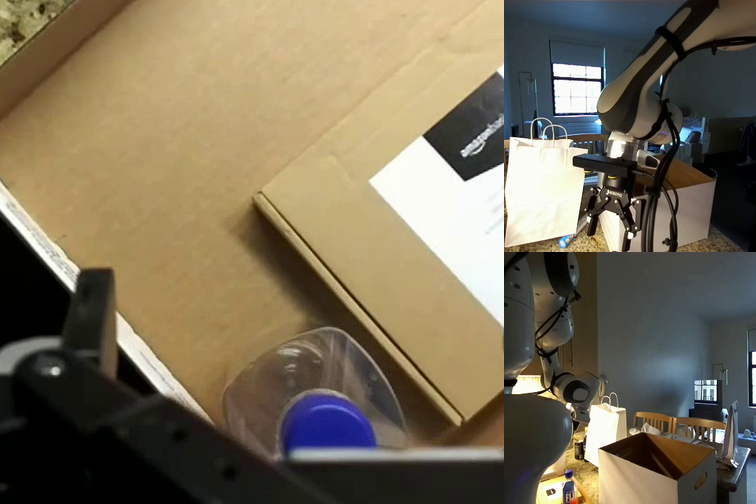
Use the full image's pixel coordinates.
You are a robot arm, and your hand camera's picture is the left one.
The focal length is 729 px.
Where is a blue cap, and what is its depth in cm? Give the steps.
Position in the image: (330, 424)
Opposite edges: (280, 424), (367, 417)
Size in the image = √((367 - 280)² + (424 - 417)²) = 87 px
Physical size ≈ 2.8 cm
Distance = focal length × physical size / size in the image = 729 × 2.8 / 87 = 23.5 cm
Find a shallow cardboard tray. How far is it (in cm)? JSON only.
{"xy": [136, 127], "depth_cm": 43.4}
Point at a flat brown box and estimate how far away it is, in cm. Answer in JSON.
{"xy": [385, 287], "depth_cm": 38.8}
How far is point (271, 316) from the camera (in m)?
0.417
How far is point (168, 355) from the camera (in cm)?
42.0
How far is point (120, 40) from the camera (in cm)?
44.0
